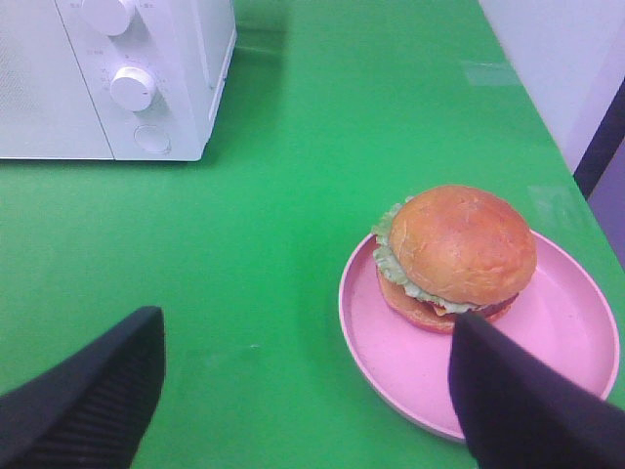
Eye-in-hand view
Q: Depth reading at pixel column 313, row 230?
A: Around 0.47 meters
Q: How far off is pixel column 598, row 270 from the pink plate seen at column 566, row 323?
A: Around 0.08 meters
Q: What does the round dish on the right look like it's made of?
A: It looks like it's made of smooth plastic.
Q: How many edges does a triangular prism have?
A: Nine
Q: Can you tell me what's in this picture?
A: A burger with a bun and lettuce sits on a pink plate on a green surface, with a white box with round knobs at the top left and two dark blurry shapes near the bottom.
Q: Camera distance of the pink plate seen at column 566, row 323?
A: Around 0.40 meters
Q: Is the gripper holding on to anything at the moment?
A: No, nothing visible
